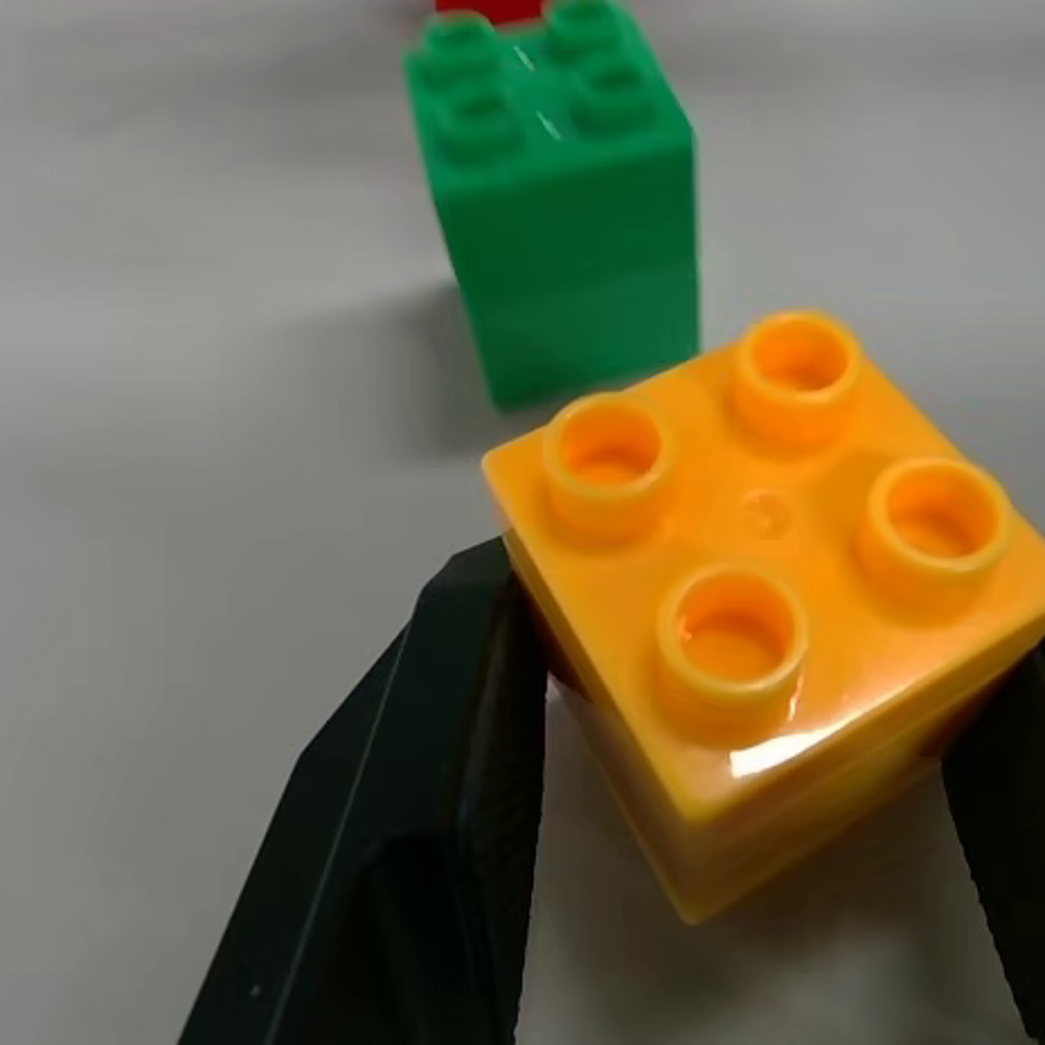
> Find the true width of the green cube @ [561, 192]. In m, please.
0.029m
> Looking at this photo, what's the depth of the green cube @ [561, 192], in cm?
10.1cm
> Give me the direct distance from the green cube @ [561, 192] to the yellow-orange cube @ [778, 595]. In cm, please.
5.8cm
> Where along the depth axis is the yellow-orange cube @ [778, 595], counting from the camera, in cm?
6.5cm
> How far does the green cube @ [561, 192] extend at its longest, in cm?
4.5cm
